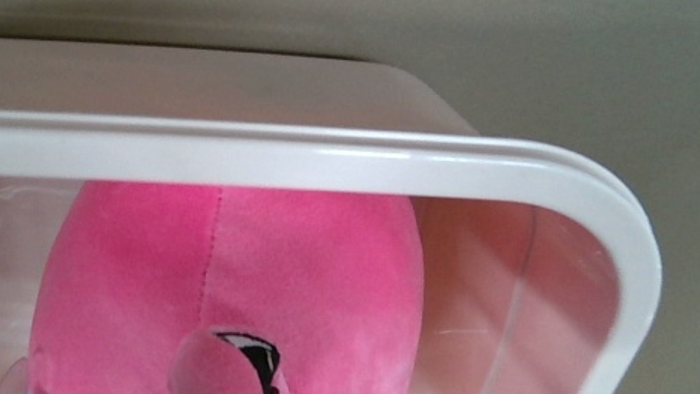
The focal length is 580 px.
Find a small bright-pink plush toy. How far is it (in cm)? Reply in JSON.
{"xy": [175, 281], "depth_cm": 17.2}
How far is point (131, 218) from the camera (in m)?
0.187
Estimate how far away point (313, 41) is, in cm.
26.4
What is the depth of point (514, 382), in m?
0.213
